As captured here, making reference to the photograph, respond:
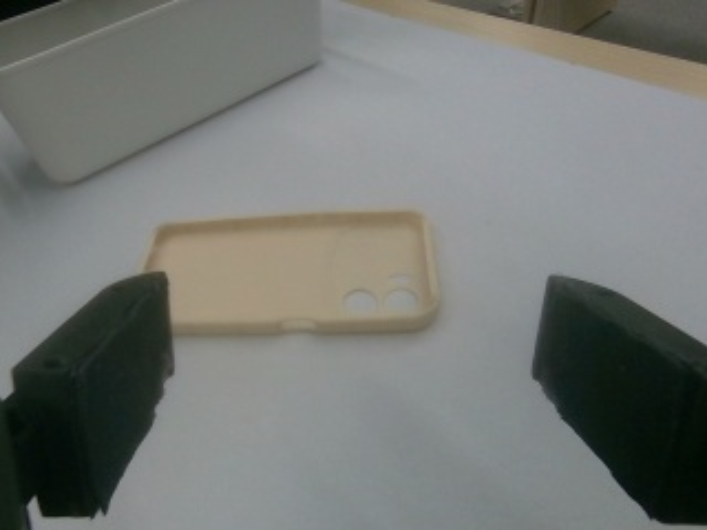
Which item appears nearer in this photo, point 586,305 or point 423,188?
point 586,305

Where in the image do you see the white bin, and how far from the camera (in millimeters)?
(140, 89), 336 millimeters

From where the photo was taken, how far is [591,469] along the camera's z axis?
190 mm

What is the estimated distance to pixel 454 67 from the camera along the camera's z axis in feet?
1.367

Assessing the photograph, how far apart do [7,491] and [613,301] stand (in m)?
0.091

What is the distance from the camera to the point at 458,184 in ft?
1.019

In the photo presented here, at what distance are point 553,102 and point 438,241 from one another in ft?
0.557

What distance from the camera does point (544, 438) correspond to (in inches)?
7.83

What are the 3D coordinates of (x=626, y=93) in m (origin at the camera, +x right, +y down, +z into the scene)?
(0.197, -0.125, 0.368)

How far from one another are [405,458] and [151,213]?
0.742ft

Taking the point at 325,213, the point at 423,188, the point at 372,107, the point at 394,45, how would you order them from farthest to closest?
the point at 394,45 > the point at 372,107 > the point at 423,188 > the point at 325,213

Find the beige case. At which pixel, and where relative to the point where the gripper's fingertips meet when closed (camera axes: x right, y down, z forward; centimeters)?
[294,270], offset (-3.1, -0.3, 15.6)

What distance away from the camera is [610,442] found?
3.22 inches

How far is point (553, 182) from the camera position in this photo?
30.6cm

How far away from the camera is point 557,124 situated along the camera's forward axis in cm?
34.7

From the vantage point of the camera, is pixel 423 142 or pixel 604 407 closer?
pixel 604 407

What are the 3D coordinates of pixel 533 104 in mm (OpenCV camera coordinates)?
(132, -118, 367)

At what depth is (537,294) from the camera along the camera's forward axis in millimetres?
248
